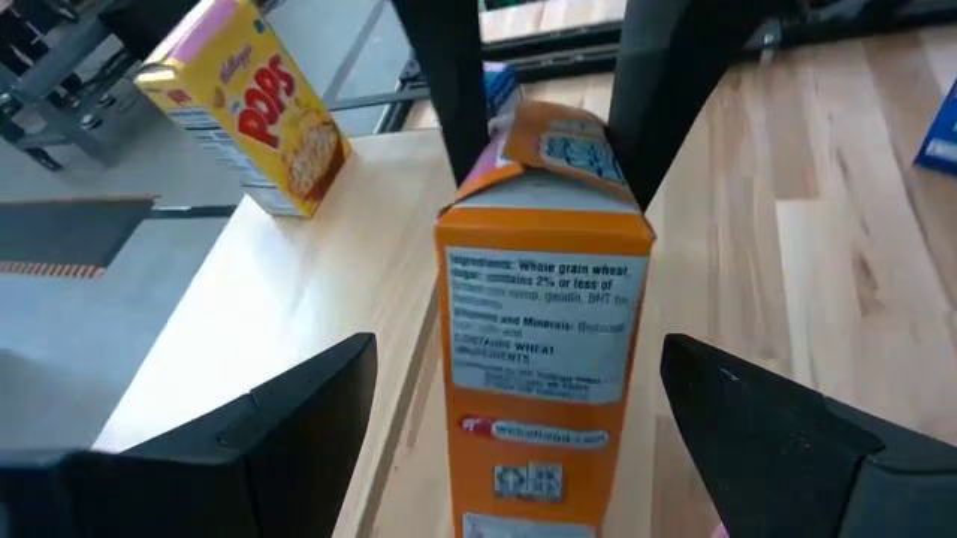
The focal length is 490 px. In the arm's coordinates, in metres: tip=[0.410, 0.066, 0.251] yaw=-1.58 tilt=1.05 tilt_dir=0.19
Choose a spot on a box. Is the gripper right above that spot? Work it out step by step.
Box: at (543, 230)
Going straight down, the gripper lands at: (526, 357)
Offset right in the image ≈ 0.013 m
Offset up in the image ≈ 0.005 m
Image right, in the arm's axes = (cos(yaw), sin(yaw)) = (cos(-1.58), sin(-1.58)) = (-0.009, -1.000)
Image up, in the arm's axes = (-sin(yaw), cos(yaw)) = (1.000, -0.009)
Move = offset right × image right + offset up × image up = 0.013 × (-0.009, -1.000) + 0.005 × (1.000, -0.009) = (0.005, -0.013) m
New position = tip + move = (0.410, 0.066) + (0.005, -0.013) = (0.415, 0.053) m
Length of the move = √(0.005² + (-0.013)²) = 0.014 m
Lined up (within 0.02 m)? 0.014 < 0.02, so yes
